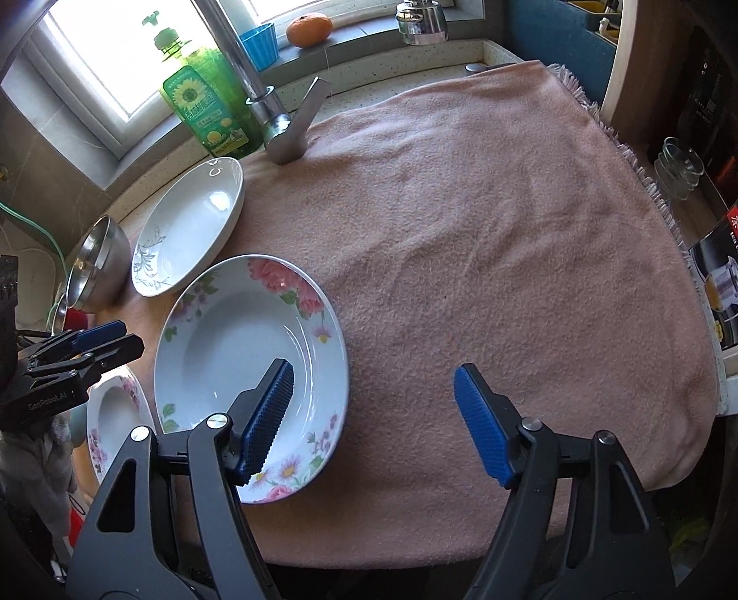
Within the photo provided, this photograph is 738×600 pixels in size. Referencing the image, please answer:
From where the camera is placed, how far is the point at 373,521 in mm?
144

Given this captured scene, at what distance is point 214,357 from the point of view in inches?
8.12

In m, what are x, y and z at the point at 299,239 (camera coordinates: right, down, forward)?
(-0.060, -0.044, 0.233)

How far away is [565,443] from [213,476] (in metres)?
0.098

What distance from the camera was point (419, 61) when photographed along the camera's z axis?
13.35 inches

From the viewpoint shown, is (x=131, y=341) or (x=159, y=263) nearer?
(x=131, y=341)

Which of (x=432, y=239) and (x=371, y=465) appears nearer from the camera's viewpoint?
(x=371, y=465)

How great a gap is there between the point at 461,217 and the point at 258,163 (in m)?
0.235

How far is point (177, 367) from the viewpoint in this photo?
19.6 centimetres

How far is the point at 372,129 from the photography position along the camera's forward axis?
0.850 feet

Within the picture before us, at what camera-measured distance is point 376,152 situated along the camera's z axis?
0.804 feet

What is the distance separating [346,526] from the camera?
5.71 inches

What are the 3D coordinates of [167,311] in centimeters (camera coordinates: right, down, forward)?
(-21.1, 2.1, 24.1)

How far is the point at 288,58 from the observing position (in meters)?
0.324

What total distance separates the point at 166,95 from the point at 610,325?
0.517 metres

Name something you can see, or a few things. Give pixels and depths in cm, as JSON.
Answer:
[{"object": "deep flowered plate", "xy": [249, 364], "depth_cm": 19.9}, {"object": "leaf plate", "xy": [193, 226], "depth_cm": 28.0}]

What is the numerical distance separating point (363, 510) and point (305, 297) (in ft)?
0.492

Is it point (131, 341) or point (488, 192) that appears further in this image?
point (488, 192)
